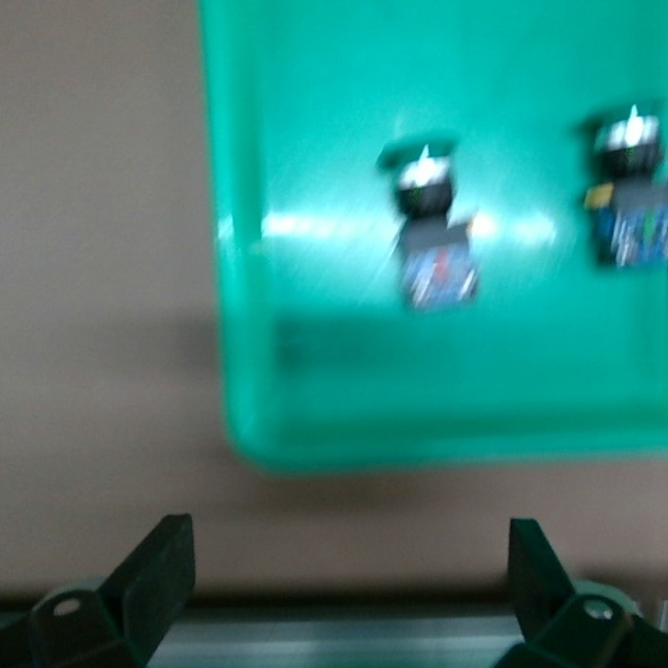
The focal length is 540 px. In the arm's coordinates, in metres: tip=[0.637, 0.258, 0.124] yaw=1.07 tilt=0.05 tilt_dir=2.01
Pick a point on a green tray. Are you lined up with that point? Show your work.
Green tray: at (308, 405)
Going straight down, the gripper lands at: (361, 439)
Error right in the image ~ -0.029 m
Error up in the image ~ 0.015 m
Image right, in the arm's axes = (cos(yaw), sin(yaw)) = (cos(1.07), sin(1.07)) = (0.480, 0.877)
Image up, in the arm's axes = (-sin(yaw), cos(yaw)) = (-0.877, 0.480)
Move = error right * image right + error up * image up = -0.029 * (0.480, 0.877) + 0.015 * (-0.877, 0.480) = (-0.027, -0.018) m
Goal = tip + move = (0.637, 0.258) + (-0.027, -0.018) = (0.610, 0.240) m
Length of the move = sqrt((-0.027)**2 + (-0.018)**2) = 0.032 m
Lined up (within 0.02 m)? 0.032 >= 0.02, so no
